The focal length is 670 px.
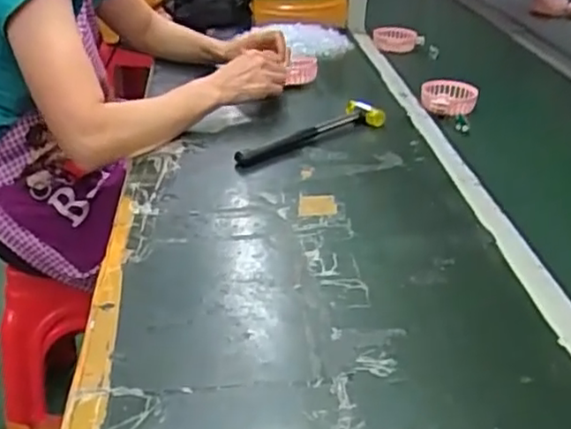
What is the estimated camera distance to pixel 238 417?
495 mm

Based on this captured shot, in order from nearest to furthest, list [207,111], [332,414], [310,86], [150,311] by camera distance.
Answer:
1. [332,414]
2. [150,311]
3. [207,111]
4. [310,86]

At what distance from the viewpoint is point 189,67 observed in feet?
3.79

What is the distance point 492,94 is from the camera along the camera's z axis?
4.156 ft

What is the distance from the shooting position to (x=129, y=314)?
59.0cm

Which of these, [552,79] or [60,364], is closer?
[552,79]

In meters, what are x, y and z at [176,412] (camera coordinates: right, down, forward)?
(-0.082, 0.148, 0.500)

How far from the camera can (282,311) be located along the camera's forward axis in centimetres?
60.0

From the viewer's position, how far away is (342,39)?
126.4 centimetres

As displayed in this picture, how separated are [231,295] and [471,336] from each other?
0.707ft

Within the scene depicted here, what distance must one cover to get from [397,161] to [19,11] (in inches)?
18.84

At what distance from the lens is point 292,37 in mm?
1218

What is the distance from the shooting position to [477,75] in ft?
4.28

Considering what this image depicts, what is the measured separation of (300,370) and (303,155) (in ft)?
1.26

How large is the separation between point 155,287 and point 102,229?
14.83 inches

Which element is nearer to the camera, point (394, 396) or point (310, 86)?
point (394, 396)

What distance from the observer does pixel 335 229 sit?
2.335ft

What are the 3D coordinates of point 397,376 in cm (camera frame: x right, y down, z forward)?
(8.8, 12.7, 52.6)

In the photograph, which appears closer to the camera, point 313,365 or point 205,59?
point 313,365

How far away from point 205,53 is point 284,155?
0.36m

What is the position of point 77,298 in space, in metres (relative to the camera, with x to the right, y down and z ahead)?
(-0.329, 0.133, 1.061)

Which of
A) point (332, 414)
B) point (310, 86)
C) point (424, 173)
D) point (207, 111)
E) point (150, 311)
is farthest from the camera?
point (310, 86)

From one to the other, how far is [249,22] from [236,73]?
420 mm
